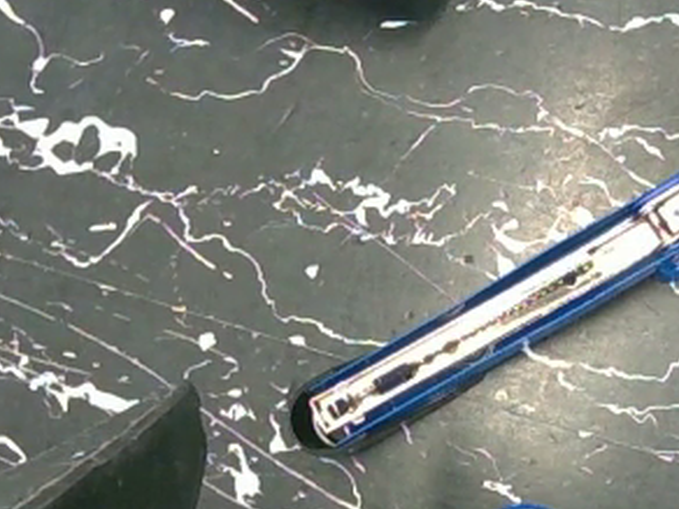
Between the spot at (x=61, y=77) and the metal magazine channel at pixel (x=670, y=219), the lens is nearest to the metal magazine channel at pixel (x=670, y=219).
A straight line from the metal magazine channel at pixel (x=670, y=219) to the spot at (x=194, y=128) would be 7.5 in long.
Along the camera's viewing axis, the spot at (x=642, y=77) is 13.1 in out.
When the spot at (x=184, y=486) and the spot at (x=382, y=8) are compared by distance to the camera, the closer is the spot at (x=184, y=486).
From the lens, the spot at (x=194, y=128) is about 14.9 in away.
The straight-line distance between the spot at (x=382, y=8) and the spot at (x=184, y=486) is 10.4 in.
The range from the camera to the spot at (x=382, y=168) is 13.9 in.
